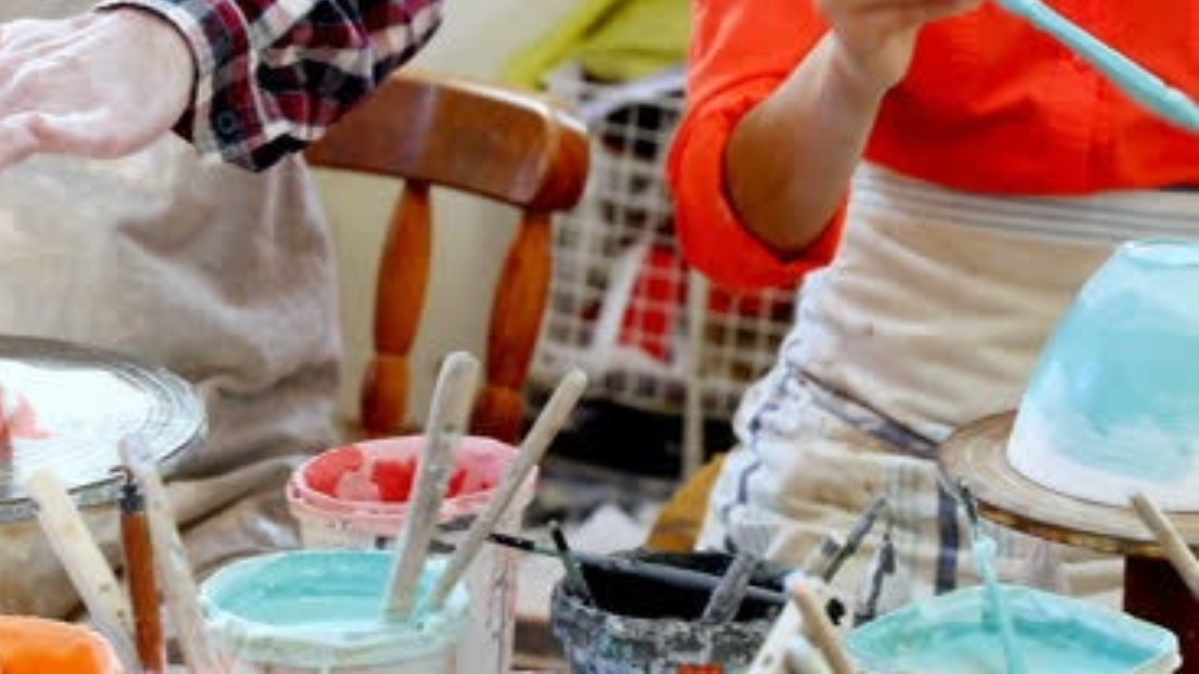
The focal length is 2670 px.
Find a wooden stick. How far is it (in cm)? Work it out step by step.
Position in the image: (431, 480)
Edge pixels: (392, 620), (467, 353)
Span in pixels = √((467 - 392)² + (620 - 353)²) = 277 px
True span ≈ 11.3 cm
Distance from the camera = focal length × true span / span in pixels = 2670 × 11.3 / 277 = 108.9 cm
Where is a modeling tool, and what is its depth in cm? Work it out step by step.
Position in the image: (640, 568)
Edge pixels: (490, 538), (783, 600)
Span in pixels = √((783 - 490)² + (600 - 538)²) = 299 px
True span ≈ 13.5 cm
Distance from the camera = focal length × true span / span in pixels = 2670 × 13.5 / 299 = 120.6 cm
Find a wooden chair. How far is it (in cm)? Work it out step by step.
Position in the image: (474, 164)
Edge pixels: (467, 79), (470, 428)
Span in pixels = √((470 - 467)² + (428 - 79)²) = 349 px
True span ≈ 26.6 cm
Distance from the camera = focal length × true span / span in pixels = 2670 × 26.6 / 349 = 203.5 cm
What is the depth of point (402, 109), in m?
2.05
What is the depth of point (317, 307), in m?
1.96
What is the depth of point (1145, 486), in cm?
131.0
